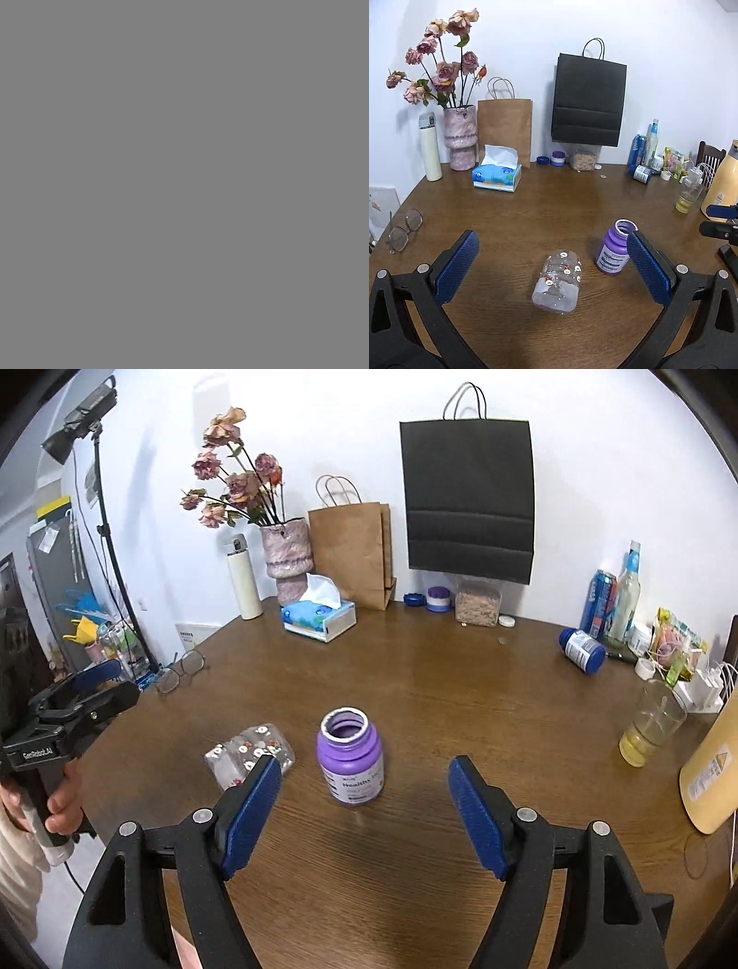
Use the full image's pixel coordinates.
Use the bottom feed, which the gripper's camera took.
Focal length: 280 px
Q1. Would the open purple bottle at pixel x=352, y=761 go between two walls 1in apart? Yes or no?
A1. No.

